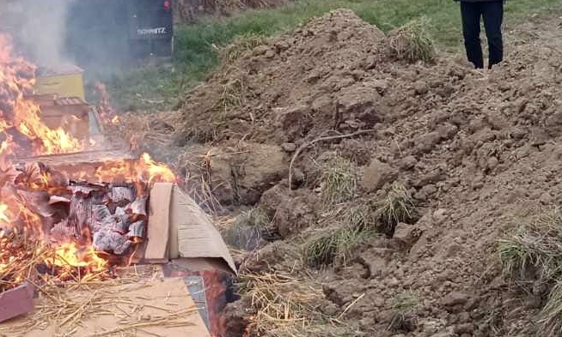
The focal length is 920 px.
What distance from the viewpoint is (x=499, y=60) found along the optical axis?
835 centimetres

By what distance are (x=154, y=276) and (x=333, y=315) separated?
105cm

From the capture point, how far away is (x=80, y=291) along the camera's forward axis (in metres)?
4.58

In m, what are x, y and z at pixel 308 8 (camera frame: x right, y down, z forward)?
(0.45, -2.62, 15.04)

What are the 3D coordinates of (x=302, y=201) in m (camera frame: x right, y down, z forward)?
(0.15, 0.24, 6.60)

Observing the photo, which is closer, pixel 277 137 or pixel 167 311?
pixel 167 311

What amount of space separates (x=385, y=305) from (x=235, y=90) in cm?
438

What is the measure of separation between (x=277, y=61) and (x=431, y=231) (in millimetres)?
4207

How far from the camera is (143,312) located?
428 centimetres

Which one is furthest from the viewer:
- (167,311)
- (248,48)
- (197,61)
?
(197,61)

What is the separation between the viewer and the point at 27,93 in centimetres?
784

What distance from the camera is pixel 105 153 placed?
651cm

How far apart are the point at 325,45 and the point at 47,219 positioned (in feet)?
13.6

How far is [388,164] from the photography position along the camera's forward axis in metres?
6.27

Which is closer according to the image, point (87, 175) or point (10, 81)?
point (87, 175)

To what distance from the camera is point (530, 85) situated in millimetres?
6006

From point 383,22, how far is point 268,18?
6.69 ft

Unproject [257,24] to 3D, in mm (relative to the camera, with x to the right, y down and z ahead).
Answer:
(-361, -2182, 13889)

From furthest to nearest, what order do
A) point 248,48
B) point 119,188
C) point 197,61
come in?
point 197,61 → point 248,48 → point 119,188

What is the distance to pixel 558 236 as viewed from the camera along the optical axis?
452cm

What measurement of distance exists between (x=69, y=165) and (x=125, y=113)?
4608 millimetres

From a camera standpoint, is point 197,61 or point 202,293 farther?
point 197,61

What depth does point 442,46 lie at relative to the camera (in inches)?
433
